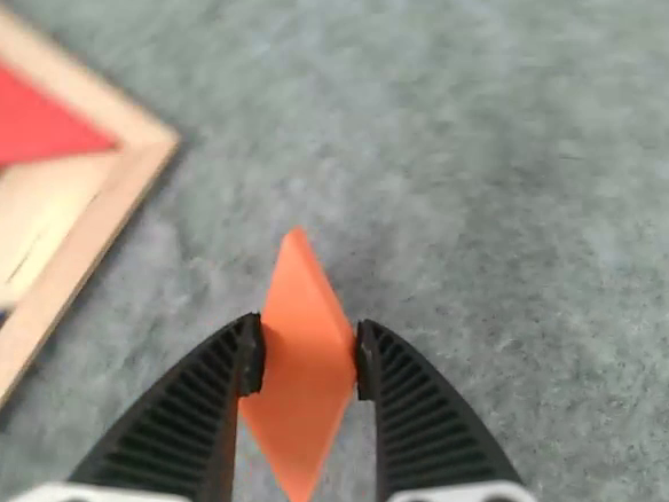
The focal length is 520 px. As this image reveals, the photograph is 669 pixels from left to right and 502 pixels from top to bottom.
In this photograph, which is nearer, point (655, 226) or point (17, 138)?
point (17, 138)

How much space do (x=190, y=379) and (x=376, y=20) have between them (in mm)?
127

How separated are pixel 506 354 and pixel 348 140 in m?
0.094

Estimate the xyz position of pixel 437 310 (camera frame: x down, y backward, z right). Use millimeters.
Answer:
(20, -178, 35)

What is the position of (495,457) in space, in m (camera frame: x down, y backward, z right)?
(0.034, -0.084, 0.026)

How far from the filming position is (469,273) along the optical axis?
0.180 metres

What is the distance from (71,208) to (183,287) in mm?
38

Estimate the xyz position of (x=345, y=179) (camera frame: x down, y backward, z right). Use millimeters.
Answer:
(-23, -168, 4)

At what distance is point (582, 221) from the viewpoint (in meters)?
0.190

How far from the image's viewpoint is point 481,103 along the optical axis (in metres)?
0.179

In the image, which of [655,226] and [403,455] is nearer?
[403,455]

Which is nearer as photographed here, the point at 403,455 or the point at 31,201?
the point at 403,455

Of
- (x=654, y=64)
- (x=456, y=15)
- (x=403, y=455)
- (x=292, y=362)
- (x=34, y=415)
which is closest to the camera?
(x=403, y=455)

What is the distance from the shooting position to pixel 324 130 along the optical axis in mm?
166

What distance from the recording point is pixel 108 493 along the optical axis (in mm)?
73

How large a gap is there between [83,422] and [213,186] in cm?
7.9

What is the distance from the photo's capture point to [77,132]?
141 mm

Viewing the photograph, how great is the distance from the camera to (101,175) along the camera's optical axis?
14.9 centimetres

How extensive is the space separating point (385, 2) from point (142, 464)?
15.1 centimetres

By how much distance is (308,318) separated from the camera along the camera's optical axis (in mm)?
123

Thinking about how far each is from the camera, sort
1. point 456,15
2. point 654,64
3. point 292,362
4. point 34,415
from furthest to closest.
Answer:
point 654,64 > point 456,15 > point 34,415 > point 292,362

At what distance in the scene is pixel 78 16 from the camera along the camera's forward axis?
0.148m

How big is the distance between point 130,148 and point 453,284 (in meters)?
0.111
